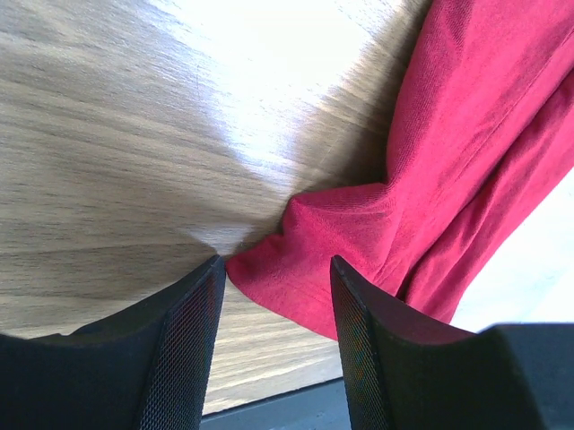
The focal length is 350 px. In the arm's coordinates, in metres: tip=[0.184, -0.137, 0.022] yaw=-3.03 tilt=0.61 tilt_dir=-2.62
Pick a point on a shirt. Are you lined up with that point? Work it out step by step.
Shirt: at (296, 260)
Going straight down, the gripper lands at: (262, 250)
Offset right in the image: about 0.014 m
Offset up in the image: about -0.008 m
Image right, in the arm's axes = (cos(yaw), sin(yaw)) = (cos(-3.03), sin(-3.03)) = (-0.994, -0.111)
Image up, in the arm's axes = (-sin(yaw), cos(yaw)) = (0.111, -0.994)
Move = offset right * image right + offset up * image up = 0.014 * (-0.994, -0.111) + (-0.008) * (0.111, -0.994) = (-0.015, 0.006) m
Target = tip + move = (0.184, -0.137) + (-0.015, 0.006) = (0.169, -0.131) m
Length of the move = sqrt((-0.015)^2 + 0.006^2) = 0.016 m
Lined up (within 0.02 m)? 0.016 < 0.02, so yes
